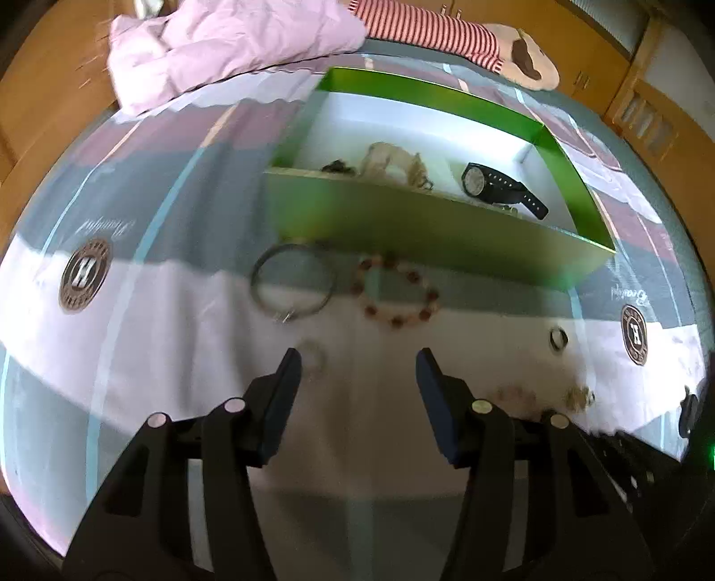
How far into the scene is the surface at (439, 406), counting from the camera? From where the picture was taken, the surface at (439, 406) is about 0.086 metres away.
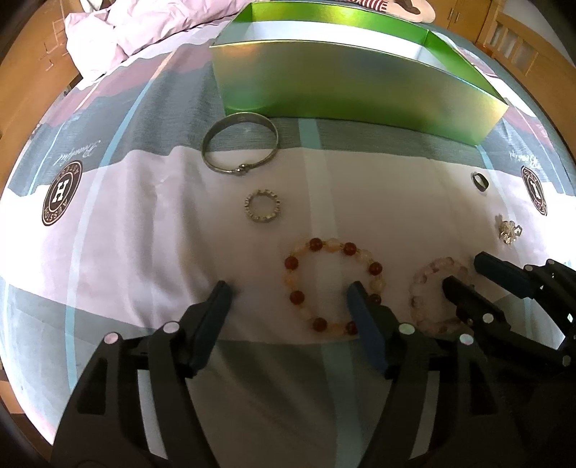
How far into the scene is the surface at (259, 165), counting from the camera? From where the picture was taken, the surface at (259, 165) is about 0.150 metres away.
